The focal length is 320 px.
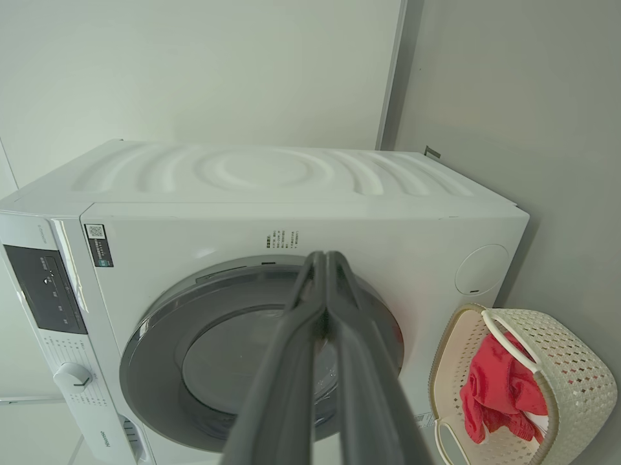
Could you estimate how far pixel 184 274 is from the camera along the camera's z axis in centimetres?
44.4

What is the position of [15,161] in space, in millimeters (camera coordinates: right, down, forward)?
(-856, -206, 918)

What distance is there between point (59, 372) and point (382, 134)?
98.4 cm

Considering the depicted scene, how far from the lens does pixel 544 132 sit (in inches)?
20.77

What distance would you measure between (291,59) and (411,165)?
0.455m

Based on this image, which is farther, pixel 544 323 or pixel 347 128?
pixel 347 128

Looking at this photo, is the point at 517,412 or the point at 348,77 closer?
the point at 517,412

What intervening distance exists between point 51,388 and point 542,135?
181.7cm

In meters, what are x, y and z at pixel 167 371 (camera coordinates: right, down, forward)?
(-0.218, 0.210, 0.471)

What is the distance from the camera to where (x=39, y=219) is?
1.253 ft

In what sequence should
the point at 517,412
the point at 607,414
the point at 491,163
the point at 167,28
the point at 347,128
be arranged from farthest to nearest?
the point at 347,128 → the point at 167,28 → the point at 491,163 → the point at 517,412 → the point at 607,414

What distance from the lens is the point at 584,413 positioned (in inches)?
13.54

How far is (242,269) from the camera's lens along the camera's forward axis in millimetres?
435

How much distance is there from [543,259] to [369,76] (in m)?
0.676

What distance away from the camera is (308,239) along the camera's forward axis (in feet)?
1.518

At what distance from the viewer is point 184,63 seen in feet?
2.837

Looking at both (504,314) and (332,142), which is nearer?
(504,314)

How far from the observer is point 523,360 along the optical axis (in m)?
0.387

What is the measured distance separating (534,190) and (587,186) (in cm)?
8.3

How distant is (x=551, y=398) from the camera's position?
34.6 cm

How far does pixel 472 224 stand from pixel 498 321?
150 mm

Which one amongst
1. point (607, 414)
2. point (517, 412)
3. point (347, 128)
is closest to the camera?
point (607, 414)

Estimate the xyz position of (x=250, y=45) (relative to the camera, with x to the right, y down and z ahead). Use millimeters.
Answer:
(-159, -493, 867)
